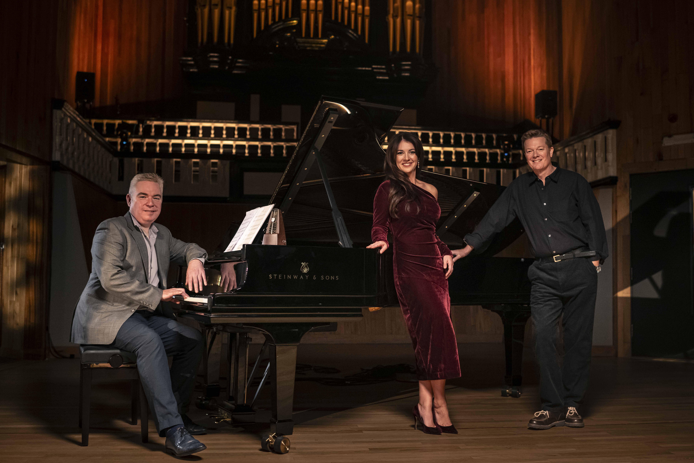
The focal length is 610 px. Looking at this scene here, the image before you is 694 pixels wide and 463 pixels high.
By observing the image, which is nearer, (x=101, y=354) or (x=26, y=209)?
(x=101, y=354)

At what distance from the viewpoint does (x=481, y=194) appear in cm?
364

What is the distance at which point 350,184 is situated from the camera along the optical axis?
135 inches

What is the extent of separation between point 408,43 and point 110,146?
3.91 meters

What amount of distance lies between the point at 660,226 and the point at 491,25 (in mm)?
4026

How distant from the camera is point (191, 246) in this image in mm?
2964

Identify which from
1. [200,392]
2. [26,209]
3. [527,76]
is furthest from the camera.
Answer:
[527,76]

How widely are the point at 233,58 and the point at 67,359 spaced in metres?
4.11

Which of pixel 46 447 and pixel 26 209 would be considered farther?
pixel 26 209

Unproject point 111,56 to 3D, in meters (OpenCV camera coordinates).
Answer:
(-3.06, -2.27, 7.89)

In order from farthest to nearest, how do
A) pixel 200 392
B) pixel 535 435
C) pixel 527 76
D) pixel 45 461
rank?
pixel 527 76 → pixel 200 392 → pixel 535 435 → pixel 45 461

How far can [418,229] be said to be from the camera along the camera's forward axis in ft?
9.44

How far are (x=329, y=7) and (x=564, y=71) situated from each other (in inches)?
119

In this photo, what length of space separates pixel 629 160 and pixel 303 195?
405 cm

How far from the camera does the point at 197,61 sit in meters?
7.60

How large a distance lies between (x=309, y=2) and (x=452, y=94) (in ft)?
7.66

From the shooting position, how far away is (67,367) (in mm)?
4915

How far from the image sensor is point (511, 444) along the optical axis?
106 inches

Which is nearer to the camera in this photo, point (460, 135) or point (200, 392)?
point (200, 392)

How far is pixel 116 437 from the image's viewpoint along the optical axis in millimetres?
2776

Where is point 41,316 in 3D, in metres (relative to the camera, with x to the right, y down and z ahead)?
(-2.68, 0.75, 5.32)

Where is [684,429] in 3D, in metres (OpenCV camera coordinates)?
(1.66, 0.97, 2.99)

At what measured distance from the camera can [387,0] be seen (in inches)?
316
